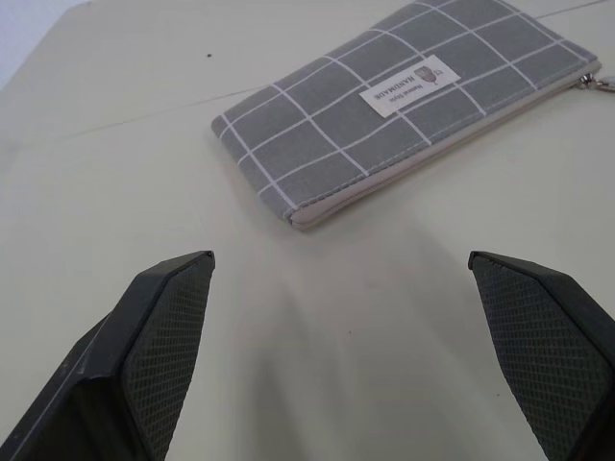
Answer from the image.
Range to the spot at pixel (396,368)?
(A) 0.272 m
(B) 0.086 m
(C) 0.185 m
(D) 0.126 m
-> (D) 0.126 m
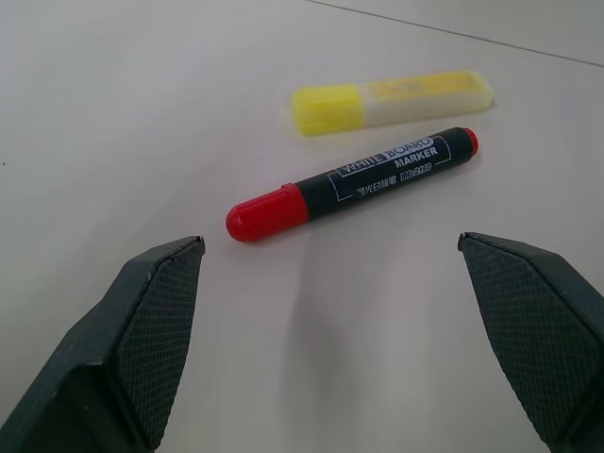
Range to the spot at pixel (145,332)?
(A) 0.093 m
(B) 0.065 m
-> (B) 0.065 m
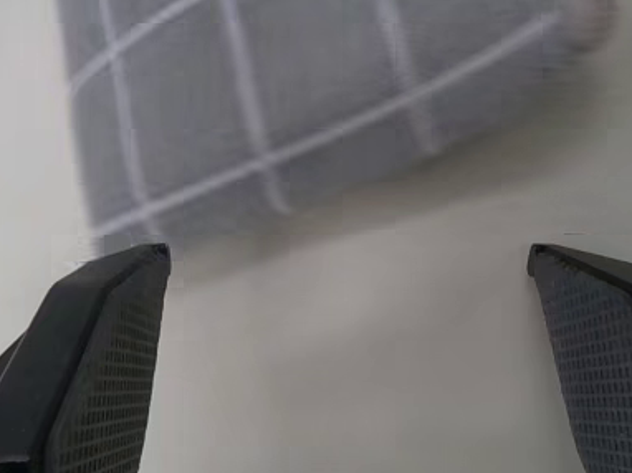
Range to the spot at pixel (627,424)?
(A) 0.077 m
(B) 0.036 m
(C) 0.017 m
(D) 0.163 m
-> (A) 0.077 m
